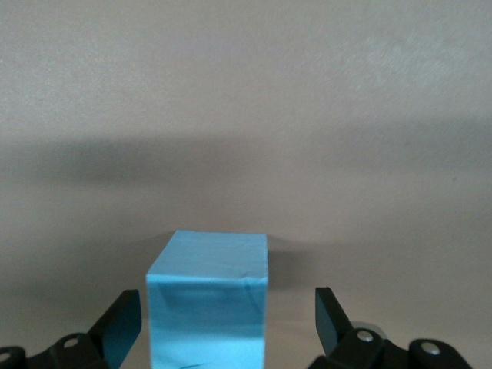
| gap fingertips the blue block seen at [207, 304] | 0.023 m. |
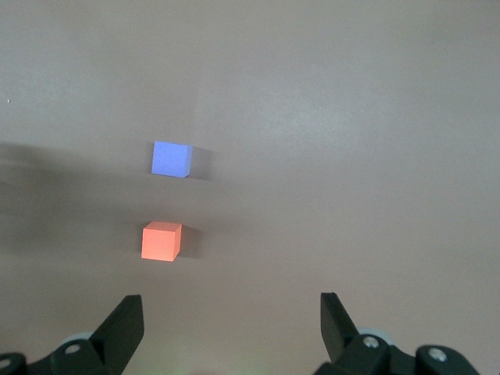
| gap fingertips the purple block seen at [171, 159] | 0.430 m. |
